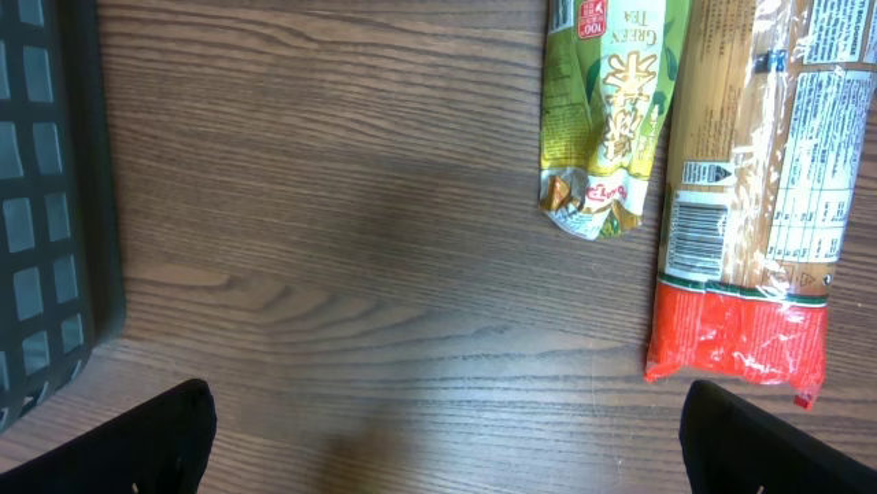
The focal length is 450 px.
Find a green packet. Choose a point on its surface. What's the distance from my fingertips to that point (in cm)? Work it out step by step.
Where the fingertips would meet: pixel (436, 406), depth ~ 9.5 cm
Green packet: pixel (617, 39), depth ~ 18.6 cm
Ahead = object depth - fingertip depth = 18.6 - 9.5 = 9.1 cm
Right of the fingertips ~ 7.5 cm
Down from the fingertips ~ -12.2 cm
Distance = sqrt(ahead**2 + right**2 + down**2) = sqrt(9.1**2 + 7.5**2 + (-12.2)**2) = 17.0 cm
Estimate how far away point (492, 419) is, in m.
0.295
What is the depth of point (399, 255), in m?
0.277
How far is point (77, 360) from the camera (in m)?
0.271
